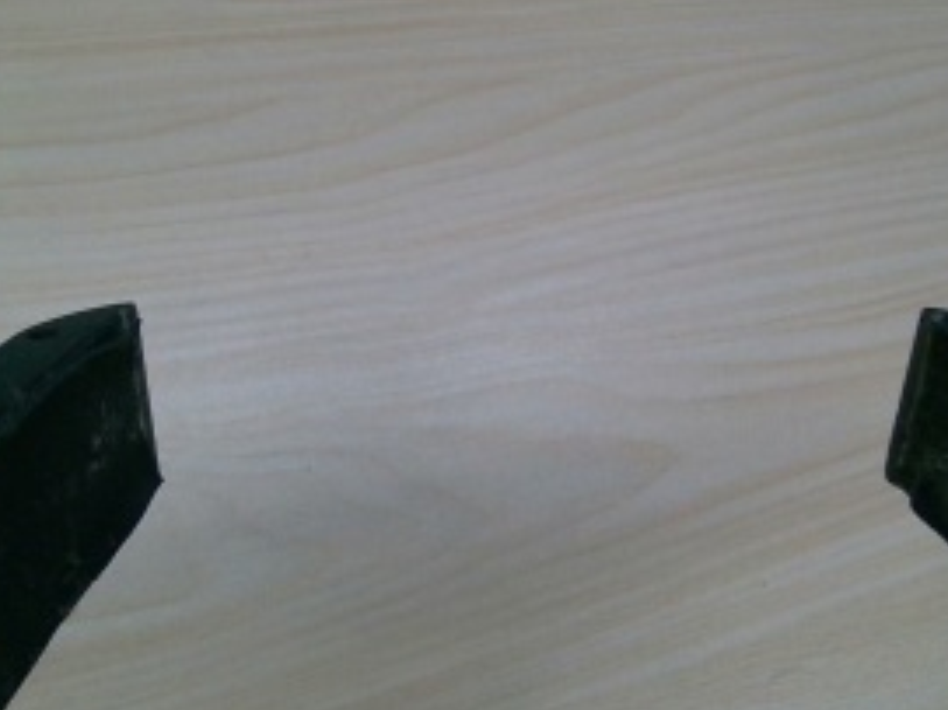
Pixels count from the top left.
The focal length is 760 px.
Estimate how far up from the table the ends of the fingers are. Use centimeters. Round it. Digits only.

9

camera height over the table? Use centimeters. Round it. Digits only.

19

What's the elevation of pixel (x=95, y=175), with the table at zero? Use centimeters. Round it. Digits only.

0

